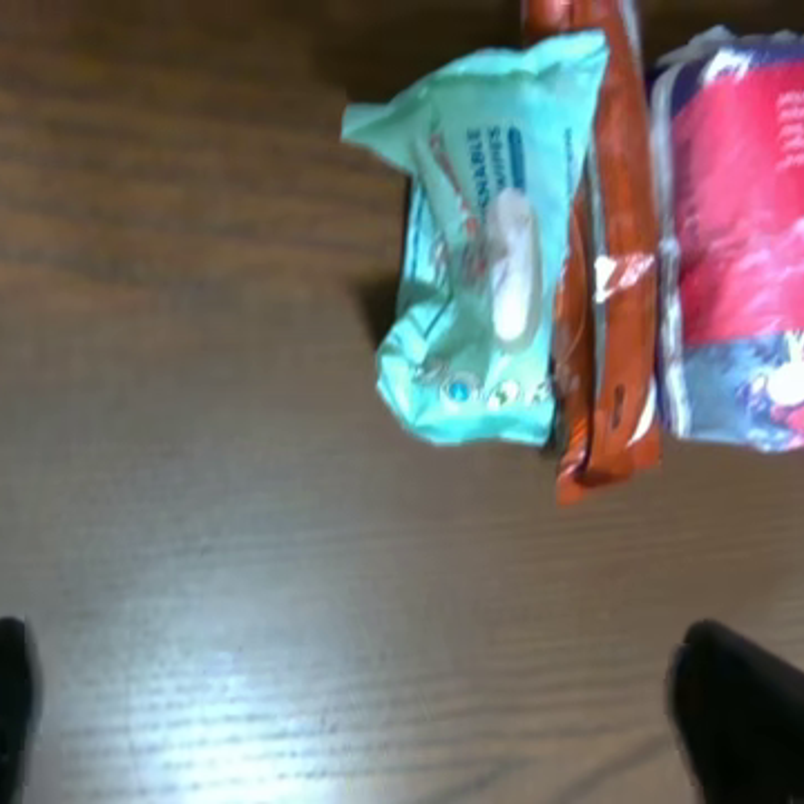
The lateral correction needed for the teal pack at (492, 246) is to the right.
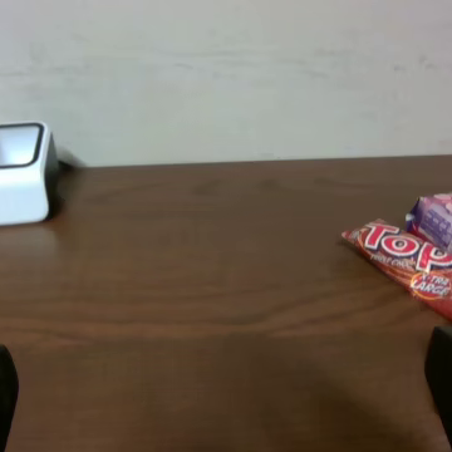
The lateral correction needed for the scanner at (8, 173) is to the left.
